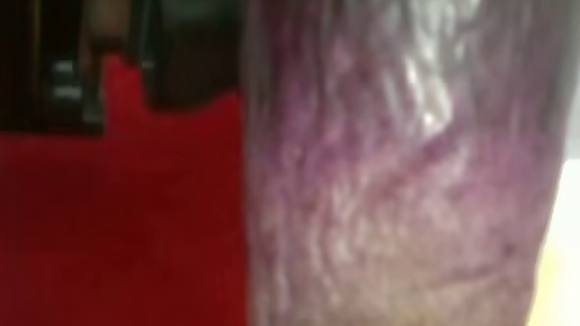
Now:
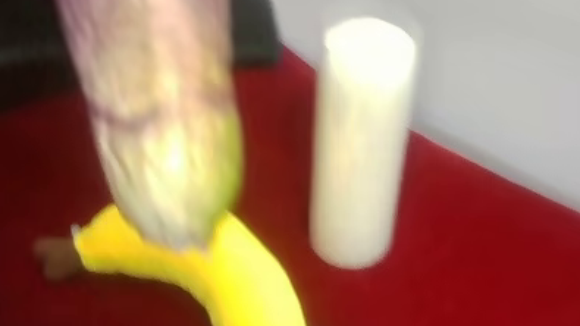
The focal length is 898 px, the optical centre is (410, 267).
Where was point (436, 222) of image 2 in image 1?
out of view
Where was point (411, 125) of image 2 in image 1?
out of view
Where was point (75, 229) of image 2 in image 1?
out of view
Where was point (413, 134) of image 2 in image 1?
out of view
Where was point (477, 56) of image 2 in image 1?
out of view
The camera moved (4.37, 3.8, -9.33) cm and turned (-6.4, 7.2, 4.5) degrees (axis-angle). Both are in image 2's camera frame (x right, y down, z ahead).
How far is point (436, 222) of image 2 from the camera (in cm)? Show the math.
In image 1: out of view, so can't triangulate
Depth ≈ 54.7 cm
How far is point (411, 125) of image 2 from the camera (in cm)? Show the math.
In image 1: out of view, so can't triangulate
Depth ≈ 61.9 cm
